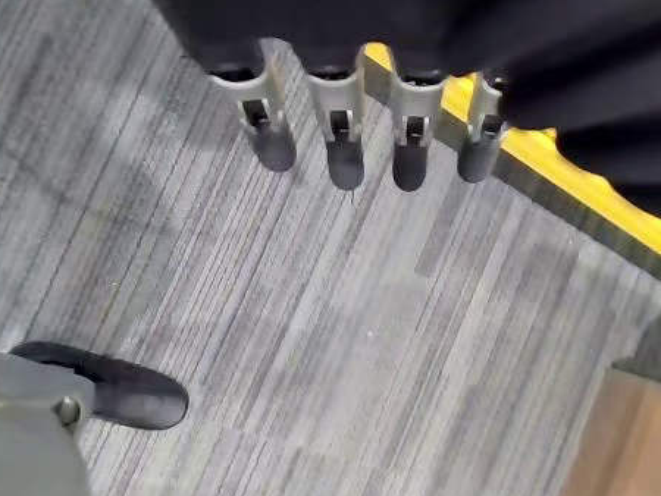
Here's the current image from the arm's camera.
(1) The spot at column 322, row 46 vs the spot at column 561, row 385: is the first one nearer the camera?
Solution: Yes
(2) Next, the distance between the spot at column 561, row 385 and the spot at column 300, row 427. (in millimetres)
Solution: The distance from the spot at column 561, row 385 to the spot at column 300, row 427 is 457 millimetres.
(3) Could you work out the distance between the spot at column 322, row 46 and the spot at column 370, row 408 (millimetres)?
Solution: The spot at column 322, row 46 and the spot at column 370, row 408 sit about 659 millimetres from each other.
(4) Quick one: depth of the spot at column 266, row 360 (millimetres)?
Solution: By my estimate, the spot at column 266, row 360 is 654 millimetres from the camera.
